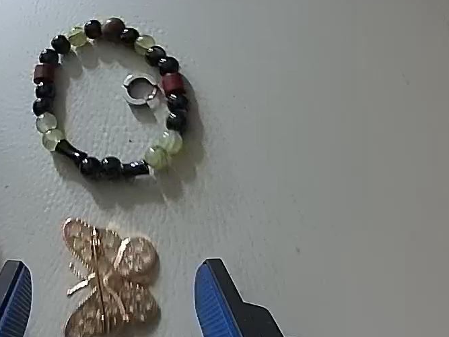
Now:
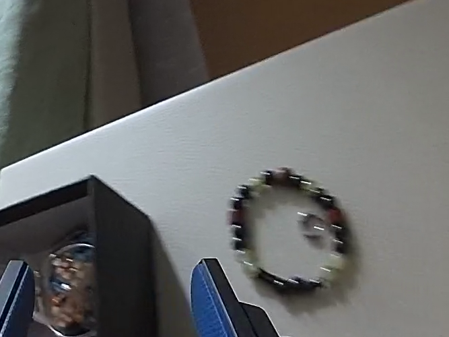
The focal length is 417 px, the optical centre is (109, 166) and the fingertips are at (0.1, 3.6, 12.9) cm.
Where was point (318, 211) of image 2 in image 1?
[153, 75]
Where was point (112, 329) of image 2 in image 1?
out of view
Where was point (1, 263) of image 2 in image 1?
out of view
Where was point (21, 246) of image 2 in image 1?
out of view
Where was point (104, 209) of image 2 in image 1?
out of view
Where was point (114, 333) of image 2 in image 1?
out of view
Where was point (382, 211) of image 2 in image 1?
[232, 87]
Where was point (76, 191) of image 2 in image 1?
out of view
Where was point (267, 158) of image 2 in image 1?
[98, 10]
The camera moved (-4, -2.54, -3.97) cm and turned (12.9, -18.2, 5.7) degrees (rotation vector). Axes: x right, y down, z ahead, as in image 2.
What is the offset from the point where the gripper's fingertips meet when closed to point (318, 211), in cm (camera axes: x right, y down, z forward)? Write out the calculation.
In image 1: (153, 75)
Lens distortion: too large to triangulate
Estimated depth ~ 18.3 cm
Right of the camera ~ 10.1 cm
Down from the camera ~ 2.2 cm
Offset = (right, down, depth) - fingertips = (10.1, 2.2, 18.3) - (0.1, 3.6, 12.9) = (10.0, -1.4, 5.4) cm
If I closed now, would that point be between the fingertips? no
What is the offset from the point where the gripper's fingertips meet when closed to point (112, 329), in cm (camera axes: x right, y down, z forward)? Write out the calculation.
In image 1: out of view, so can't triangulate
Estimated depth ~ 16.8 cm
Right of the camera ~ 0.1 cm
Down from the camera ~ 6.9 cm
Offset = (right, down, depth) - fingertips = (0.1, 6.9, 16.8) - (0.1, 3.6, 12.9) = (0.0, 3.3, 3.9) cm
If I closed now, would that point be between the fingertips? no
